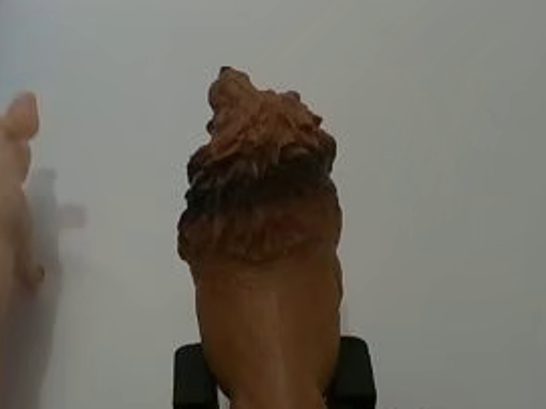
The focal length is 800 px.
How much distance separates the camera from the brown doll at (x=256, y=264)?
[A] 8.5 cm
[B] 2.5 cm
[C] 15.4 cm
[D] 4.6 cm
[C] 15.4 cm
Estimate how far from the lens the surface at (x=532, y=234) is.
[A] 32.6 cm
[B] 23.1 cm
[B] 23.1 cm
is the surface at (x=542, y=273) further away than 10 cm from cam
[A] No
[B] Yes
[B] Yes
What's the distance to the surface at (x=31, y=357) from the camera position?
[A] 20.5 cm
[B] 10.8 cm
[A] 20.5 cm
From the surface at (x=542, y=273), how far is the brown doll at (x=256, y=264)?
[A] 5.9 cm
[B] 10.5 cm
[B] 10.5 cm
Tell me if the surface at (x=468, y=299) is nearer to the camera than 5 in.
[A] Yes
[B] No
[B] No
